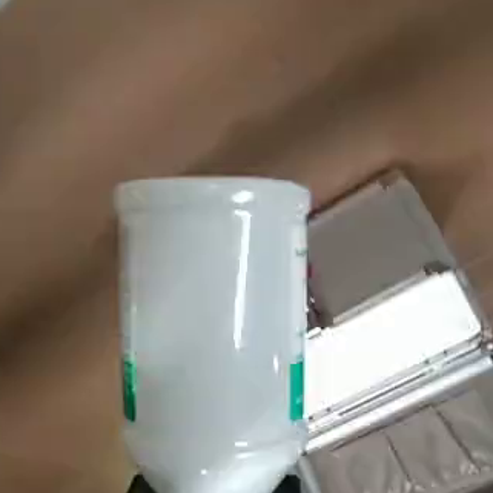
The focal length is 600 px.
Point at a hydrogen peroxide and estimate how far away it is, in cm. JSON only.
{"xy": [212, 357], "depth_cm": 12.4}
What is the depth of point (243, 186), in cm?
12.2
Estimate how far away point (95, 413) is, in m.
0.735
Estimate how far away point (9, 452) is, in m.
0.758
